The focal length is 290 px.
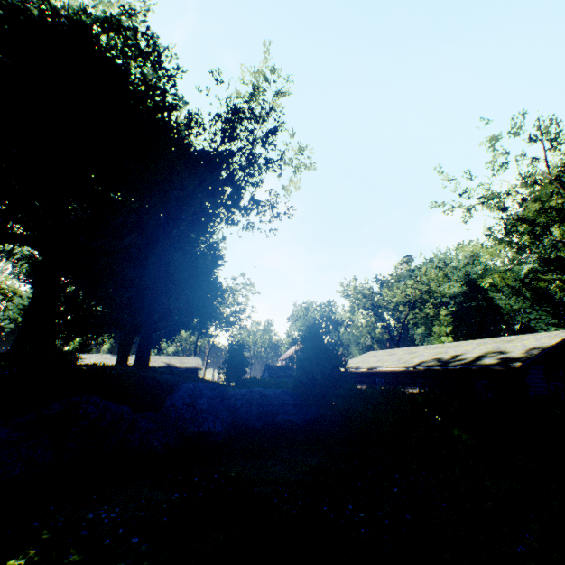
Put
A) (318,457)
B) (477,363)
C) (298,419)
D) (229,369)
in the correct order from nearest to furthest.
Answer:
(318,457) → (298,419) → (477,363) → (229,369)

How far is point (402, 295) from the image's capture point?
46578 mm

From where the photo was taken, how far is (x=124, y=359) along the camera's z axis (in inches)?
1547

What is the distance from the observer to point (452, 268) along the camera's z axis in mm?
69821

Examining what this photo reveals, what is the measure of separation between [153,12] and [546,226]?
122ft

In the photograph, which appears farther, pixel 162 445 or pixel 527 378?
pixel 527 378

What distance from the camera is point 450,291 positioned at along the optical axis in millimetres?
66756

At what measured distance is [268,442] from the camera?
12904 mm

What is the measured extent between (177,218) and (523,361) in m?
22.0

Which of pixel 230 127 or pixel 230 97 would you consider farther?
pixel 230 127

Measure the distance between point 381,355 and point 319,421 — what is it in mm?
18977

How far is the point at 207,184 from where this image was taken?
18.1m

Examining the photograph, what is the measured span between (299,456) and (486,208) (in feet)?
90.6

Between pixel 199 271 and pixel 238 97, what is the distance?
20965 mm

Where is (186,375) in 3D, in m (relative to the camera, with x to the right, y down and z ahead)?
(-5.41, 5.25, 16.28)

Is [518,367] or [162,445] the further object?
[518,367]

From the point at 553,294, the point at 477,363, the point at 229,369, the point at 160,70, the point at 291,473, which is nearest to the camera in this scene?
the point at 291,473

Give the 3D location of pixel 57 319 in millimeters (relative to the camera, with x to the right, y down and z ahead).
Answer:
(-29008, 4716, 37352)

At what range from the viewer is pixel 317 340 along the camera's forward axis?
1396 centimetres

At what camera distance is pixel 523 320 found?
5486cm

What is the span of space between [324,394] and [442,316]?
2628 inches

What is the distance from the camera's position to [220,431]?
1233 cm

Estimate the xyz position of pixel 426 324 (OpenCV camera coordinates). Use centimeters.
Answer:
(3852, 1128, 7734)
